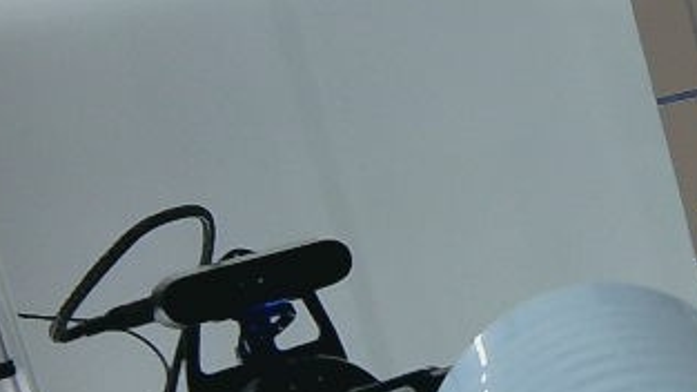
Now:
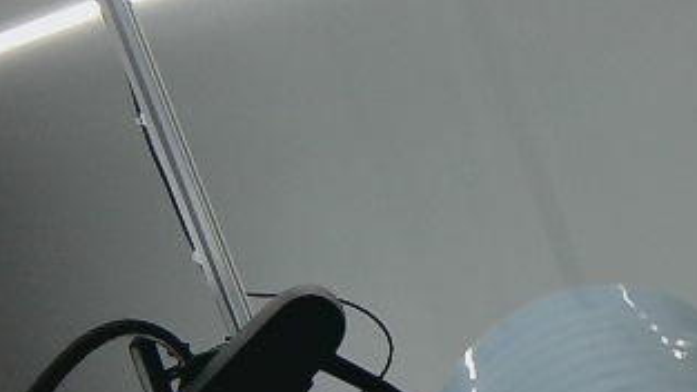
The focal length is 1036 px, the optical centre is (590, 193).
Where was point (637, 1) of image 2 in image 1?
[452, 48]
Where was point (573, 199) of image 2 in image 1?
[373, 236]
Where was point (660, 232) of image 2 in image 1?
[457, 275]
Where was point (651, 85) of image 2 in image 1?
[459, 131]
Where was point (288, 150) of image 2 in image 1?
[75, 164]
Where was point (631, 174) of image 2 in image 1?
[432, 216]
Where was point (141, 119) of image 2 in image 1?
out of view
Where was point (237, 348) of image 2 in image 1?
moved
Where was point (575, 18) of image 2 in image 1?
[389, 59]
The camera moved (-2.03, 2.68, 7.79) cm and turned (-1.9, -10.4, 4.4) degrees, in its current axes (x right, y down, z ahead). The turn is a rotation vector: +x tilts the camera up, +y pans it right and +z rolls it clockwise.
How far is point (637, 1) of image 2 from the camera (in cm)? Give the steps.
Match in image 1: (452, 48)
Lens distortion: small
Without the rotation = (452, 48) rotated by (1.9, 10.4, -4.4) degrees = (629, 18)
Disparity in y = 18 − 1 = 17 px
Pixels from centre = 18 − 193 = -175 px
Depth = (focal length × move down − pixels from centre × move ahead) ÷ disparity = (1036 × 2.68 − (-175) × 7.79) ÷ 17 = (2776.48 − (-1363.25)) ÷ 17 = 4139.73 ÷ 17 = 243.5 cm
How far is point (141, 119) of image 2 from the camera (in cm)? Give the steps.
Match in image 1: out of view, so can't triangulate
Depth by eye ≈ 134.7 cm
